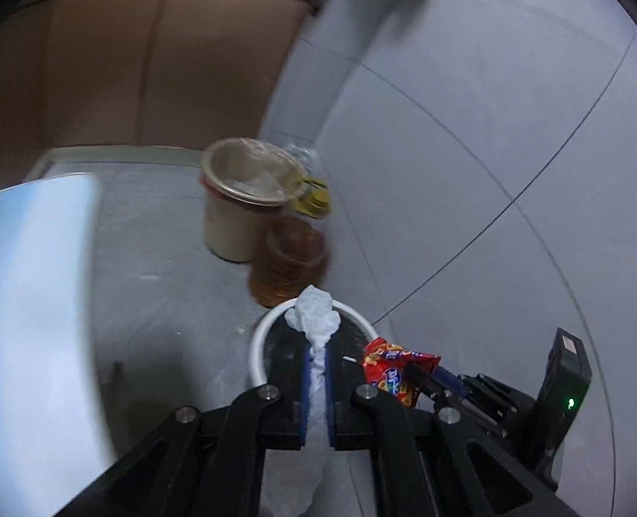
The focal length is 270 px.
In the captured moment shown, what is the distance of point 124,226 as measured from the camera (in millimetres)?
664

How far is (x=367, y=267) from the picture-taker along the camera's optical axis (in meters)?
0.54

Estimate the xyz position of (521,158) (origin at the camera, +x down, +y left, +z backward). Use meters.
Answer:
(-0.131, -0.258, -0.251)

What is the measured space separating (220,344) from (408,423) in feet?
2.04

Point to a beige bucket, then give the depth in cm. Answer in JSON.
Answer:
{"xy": [235, 224], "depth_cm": 62.9}

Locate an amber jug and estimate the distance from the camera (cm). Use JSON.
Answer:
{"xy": [291, 263], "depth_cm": 58.3}

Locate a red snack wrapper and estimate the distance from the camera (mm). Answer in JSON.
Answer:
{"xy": [391, 368], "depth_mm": 212}

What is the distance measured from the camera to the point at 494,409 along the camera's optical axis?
0.17 m

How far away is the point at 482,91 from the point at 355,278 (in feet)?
1.46

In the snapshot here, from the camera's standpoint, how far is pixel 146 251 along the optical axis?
65.3 centimetres

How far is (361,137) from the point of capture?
22.49 inches

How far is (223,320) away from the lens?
64.0 centimetres

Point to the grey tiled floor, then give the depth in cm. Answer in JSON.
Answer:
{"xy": [160, 295], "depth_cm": 60.1}

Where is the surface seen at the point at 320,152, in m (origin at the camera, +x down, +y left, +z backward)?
(-0.317, -0.007, -0.753)

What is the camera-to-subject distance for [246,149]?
68.6 centimetres

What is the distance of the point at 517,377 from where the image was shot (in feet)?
0.78

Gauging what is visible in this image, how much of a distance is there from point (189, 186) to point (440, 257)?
86.0cm

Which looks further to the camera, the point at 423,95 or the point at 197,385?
the point at 197,385

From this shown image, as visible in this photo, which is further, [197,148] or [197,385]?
[197,148]

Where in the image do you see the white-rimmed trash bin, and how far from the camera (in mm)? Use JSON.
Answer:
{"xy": [261, 337], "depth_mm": 386}

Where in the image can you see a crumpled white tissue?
(315, 320)

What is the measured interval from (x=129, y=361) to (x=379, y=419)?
635 mm

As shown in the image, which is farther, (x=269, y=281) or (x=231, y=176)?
(x=231, y=176)
